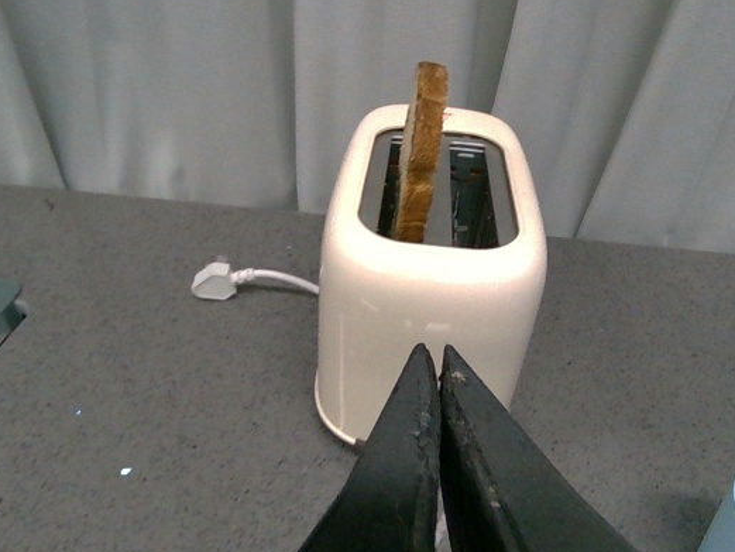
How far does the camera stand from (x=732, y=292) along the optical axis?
1.787 ft

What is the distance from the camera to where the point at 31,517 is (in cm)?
33.5

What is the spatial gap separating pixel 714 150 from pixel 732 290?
13.8cm

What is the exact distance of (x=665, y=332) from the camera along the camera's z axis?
0.49 meters

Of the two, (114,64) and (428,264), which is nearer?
(428,264)

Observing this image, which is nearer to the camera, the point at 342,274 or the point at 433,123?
the point at 433,123

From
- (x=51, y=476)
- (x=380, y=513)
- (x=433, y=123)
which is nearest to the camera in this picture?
(x=380, y=513)

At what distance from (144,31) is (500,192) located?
0.39 metres

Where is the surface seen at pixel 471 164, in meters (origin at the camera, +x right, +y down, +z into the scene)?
(0.075, -0.080, 0.401)

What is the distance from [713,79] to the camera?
472mm

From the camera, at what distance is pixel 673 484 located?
0.37 m

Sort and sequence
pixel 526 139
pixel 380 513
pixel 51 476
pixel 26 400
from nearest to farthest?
1. pixel 380 513
2. pixel 51 476
3. pixel 26 400
4. pixel 526 139

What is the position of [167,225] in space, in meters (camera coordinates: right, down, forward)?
(-0.208, -0.053, 0.587)

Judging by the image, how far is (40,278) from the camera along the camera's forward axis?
1.679ft

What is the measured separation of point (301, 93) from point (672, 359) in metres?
0.41

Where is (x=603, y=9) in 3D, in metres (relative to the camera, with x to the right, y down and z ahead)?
(0.197, -0.223, 0.460)

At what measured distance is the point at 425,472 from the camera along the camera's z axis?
0.07 m

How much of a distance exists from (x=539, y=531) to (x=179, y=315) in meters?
0.45

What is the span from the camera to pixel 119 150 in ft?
2.00

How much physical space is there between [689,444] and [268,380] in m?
0.31

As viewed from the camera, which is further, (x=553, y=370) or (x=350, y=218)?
(x=553, y=370)

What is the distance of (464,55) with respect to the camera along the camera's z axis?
1.623 ft

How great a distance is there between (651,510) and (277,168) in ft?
1.48
